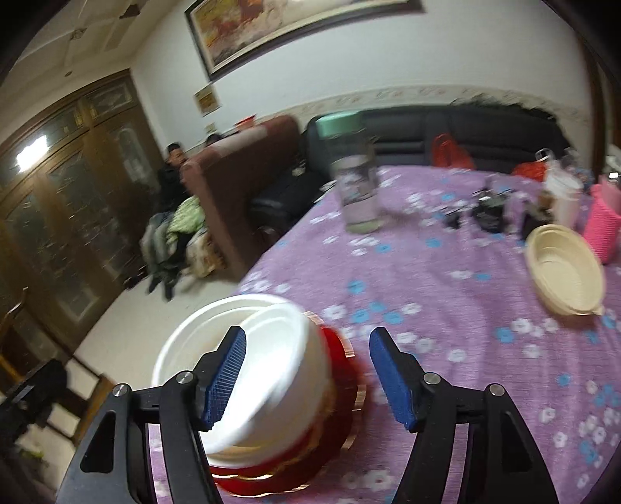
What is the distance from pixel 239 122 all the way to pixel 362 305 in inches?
59.15

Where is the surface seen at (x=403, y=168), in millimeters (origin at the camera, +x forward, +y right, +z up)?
(585, 267, 278)

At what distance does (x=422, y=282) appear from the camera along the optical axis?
0.291 m

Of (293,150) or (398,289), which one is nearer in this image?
(398,289)

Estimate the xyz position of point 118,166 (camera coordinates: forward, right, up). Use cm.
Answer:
(203.6, -230.2, 123.8)

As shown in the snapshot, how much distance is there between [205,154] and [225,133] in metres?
1.257

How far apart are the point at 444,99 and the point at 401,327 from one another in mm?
1594

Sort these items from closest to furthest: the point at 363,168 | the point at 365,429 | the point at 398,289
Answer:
the point at 365,429 < the point at 398,289 < the point at 363,168

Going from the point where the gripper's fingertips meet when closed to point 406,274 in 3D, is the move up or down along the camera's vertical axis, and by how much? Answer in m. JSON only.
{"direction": "up", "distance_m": 0.027}

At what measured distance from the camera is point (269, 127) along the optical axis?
140.9 cm

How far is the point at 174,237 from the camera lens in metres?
1.665

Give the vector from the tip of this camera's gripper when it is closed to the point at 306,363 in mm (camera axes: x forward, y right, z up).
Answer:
(10, -1, -23)

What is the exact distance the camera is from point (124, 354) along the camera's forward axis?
145.1cm

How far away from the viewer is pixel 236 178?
126.8 centimetres

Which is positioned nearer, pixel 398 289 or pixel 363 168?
pixel 398 289

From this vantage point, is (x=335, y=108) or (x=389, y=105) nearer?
(x=389, y=105)

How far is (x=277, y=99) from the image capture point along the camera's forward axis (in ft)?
5.189

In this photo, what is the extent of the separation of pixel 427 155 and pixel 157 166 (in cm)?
308.3

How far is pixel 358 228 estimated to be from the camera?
409mm

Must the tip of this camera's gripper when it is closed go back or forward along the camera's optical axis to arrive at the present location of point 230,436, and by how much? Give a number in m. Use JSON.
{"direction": "back", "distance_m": 0.026}

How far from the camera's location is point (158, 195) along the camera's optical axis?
2598 mm

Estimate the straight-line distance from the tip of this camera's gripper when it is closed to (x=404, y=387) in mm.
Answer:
68

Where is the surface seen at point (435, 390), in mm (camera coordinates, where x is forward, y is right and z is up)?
(64, 44, -41)

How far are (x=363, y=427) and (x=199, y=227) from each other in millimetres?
1767

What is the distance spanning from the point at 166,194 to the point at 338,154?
2.185m

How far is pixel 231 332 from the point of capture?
109 mm

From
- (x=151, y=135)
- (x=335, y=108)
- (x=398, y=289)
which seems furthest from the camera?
(x=151, y=135)
